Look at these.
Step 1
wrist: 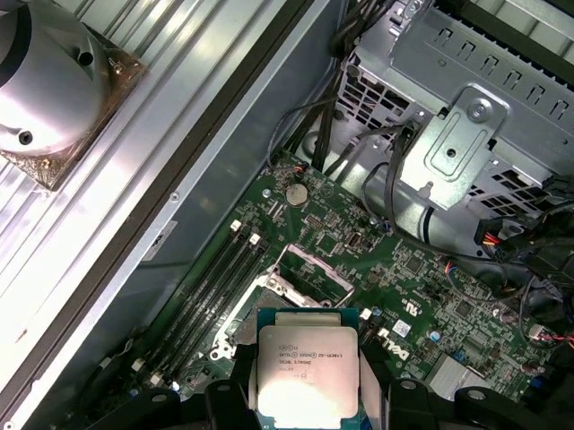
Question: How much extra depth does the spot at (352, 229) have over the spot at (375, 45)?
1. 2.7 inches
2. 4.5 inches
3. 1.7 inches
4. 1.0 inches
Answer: 1.

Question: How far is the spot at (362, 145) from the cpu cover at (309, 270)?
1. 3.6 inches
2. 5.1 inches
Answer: 2.

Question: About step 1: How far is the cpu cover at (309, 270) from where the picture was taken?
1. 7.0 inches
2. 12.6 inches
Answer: 2.

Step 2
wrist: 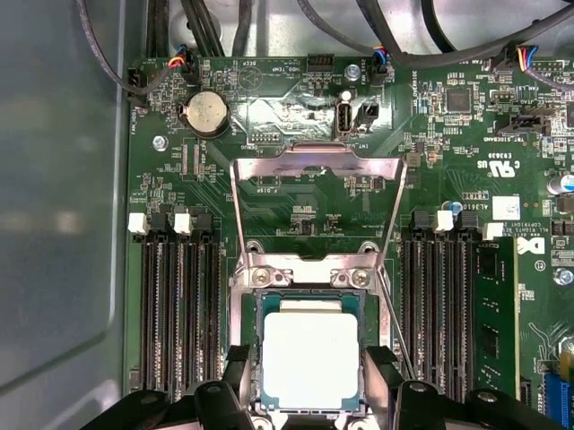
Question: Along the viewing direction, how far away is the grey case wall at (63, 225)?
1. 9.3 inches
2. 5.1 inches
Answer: 2.

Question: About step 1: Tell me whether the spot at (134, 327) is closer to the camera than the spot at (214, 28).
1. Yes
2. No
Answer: 1.

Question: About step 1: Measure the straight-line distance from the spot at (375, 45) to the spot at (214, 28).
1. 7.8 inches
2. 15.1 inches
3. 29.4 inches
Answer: 1.

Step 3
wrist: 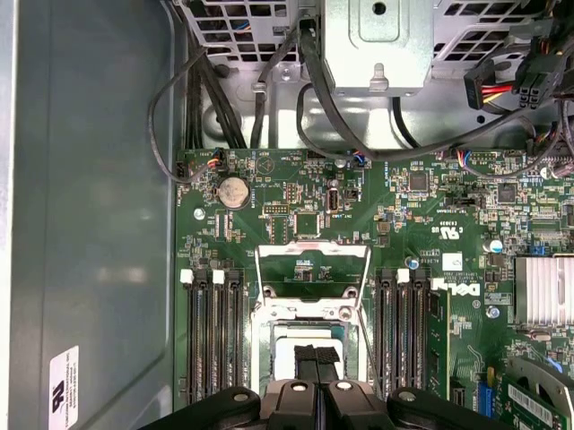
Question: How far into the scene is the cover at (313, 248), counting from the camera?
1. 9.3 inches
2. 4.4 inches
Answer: 1.

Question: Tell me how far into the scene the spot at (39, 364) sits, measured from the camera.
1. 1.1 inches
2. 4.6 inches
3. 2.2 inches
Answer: 2.

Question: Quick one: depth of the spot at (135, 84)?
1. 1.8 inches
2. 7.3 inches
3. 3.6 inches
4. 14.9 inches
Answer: 2.

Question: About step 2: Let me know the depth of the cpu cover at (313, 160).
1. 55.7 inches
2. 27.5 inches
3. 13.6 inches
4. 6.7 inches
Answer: 4.

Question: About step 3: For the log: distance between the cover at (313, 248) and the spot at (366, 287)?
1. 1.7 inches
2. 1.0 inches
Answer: 1.

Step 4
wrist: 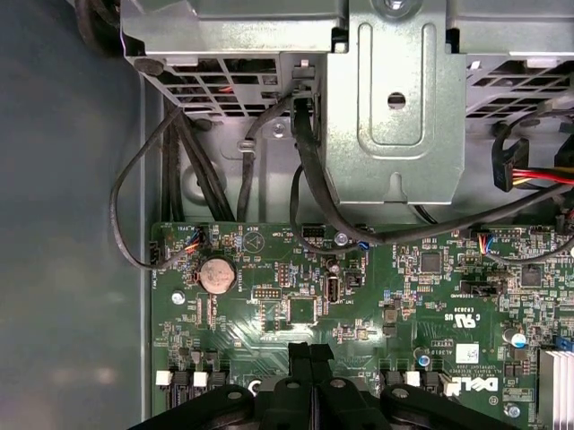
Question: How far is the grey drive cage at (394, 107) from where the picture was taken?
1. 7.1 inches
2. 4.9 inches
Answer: 2.

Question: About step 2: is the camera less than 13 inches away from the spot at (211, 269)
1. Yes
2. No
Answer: 1.

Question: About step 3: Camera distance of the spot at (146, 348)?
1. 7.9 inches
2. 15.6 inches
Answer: 1.

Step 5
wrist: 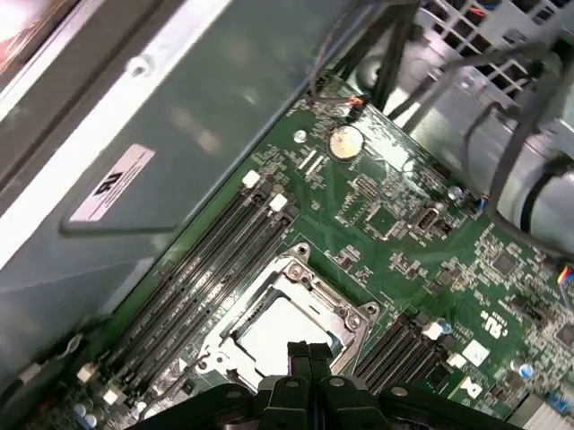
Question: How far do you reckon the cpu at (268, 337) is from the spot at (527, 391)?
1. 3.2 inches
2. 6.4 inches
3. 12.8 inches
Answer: 2.

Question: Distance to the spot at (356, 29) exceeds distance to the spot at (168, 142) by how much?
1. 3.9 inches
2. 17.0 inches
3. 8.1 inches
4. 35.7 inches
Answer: 1.

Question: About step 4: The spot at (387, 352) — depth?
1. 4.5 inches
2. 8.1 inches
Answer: 2.

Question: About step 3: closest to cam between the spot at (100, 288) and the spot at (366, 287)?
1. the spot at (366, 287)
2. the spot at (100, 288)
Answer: 2.

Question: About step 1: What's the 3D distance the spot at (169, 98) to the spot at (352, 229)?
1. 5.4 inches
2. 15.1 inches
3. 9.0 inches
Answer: 3.

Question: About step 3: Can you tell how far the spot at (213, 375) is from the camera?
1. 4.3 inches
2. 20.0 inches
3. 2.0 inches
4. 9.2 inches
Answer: 4.

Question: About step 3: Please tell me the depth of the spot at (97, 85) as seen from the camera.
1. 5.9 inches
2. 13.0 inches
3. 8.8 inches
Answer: 1.

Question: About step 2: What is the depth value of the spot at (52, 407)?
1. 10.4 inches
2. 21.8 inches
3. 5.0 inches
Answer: 3.

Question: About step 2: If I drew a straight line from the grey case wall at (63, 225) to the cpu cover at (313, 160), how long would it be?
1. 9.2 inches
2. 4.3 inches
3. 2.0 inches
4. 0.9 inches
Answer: 2.

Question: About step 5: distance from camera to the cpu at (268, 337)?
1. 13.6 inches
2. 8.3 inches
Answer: 2.

